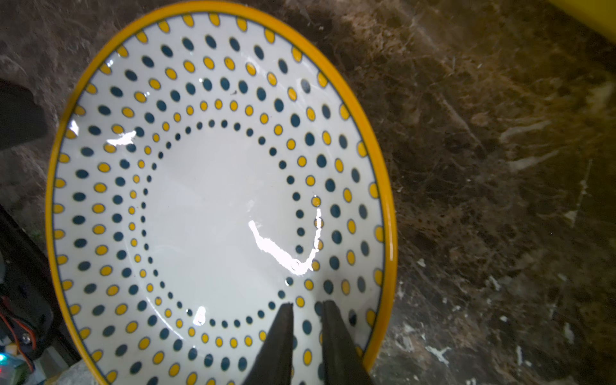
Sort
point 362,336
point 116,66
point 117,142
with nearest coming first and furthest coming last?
point 362,336, point 116,66, point 117,142

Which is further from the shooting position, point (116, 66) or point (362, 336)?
point (116, 66)

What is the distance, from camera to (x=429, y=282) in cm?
13.3

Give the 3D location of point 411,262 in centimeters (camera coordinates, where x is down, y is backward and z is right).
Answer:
(4.2, -13.5, 6.5)

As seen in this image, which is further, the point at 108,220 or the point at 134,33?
the point at 108,220

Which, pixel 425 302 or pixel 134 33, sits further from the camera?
pixel 425 302

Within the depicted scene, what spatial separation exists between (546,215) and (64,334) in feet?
1.302

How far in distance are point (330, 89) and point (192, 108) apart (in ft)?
0.292

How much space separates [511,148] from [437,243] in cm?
6.4

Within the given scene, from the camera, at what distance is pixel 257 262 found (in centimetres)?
12.7

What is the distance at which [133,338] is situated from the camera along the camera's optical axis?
0.134 meters

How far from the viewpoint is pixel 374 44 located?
0.134 metres

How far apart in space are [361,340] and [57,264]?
18.2 centimetres

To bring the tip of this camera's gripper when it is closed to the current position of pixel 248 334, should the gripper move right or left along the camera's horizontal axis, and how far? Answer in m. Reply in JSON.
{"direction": "left", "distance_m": 0.034}

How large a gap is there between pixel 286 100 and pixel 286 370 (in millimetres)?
104

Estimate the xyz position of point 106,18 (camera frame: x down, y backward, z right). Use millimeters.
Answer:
(-138, -184, -173)

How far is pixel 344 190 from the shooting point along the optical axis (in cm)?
10.5

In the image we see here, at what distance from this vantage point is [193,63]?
4.60 inches

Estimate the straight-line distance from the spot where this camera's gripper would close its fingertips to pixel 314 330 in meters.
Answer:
0.027

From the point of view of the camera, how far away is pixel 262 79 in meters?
0.110

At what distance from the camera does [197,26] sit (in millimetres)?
102

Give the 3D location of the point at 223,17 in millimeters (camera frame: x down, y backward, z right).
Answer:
(-72, -95, -38)

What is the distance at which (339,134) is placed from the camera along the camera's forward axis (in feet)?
0.321

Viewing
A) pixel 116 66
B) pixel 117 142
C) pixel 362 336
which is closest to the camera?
pixel 362 336

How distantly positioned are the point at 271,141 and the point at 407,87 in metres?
0.088

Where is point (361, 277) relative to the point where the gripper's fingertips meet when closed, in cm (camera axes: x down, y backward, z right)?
(-1.4, -0.2, 2.5)

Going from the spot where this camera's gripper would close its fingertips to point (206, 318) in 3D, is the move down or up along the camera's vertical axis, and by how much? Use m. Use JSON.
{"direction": "down", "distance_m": 0.024}
